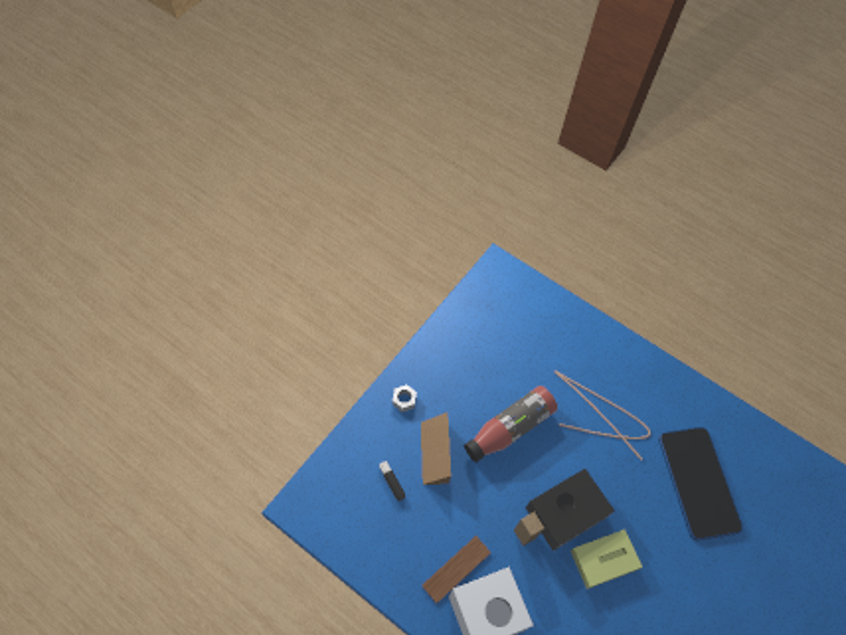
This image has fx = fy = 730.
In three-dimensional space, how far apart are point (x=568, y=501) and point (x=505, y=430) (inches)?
5 inches
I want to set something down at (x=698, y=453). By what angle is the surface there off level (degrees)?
0°
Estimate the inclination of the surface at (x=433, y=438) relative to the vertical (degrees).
42°
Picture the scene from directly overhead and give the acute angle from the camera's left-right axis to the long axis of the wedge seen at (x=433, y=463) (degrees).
88°
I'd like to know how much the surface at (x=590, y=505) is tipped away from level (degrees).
0°
